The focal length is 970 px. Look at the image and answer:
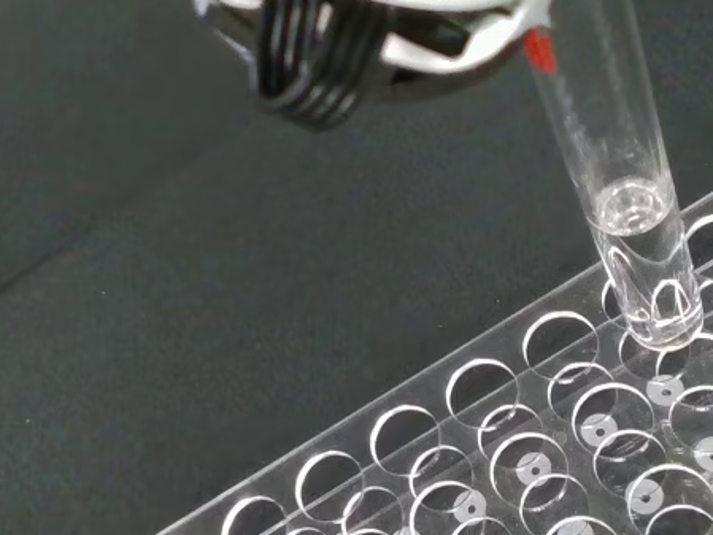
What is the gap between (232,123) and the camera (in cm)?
43.9

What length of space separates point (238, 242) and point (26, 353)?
106 mm

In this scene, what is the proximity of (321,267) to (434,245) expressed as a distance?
0.047 m

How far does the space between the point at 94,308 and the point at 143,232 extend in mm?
40

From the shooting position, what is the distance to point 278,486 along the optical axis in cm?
26.4

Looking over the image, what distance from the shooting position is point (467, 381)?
304mm

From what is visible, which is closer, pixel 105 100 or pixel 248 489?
pixel 248 489

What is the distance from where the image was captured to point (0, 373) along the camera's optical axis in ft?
1.373

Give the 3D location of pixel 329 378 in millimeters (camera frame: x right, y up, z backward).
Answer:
(-10, -41, -359)

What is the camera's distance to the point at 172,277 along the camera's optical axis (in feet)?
1.343

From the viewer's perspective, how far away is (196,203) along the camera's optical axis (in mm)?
424

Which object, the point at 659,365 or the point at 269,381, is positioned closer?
the point at 659,365

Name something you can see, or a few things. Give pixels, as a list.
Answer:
- clear test tube (620, 178)
- clear plastic rack (585, 494)

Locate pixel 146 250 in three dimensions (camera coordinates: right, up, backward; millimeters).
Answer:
(-91, 8, -422)

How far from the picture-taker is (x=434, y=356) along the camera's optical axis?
347mm

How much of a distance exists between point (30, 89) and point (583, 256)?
12.04 inches

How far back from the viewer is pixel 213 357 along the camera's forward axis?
38.2 cm

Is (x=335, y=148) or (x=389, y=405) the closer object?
(x=389, y=405)
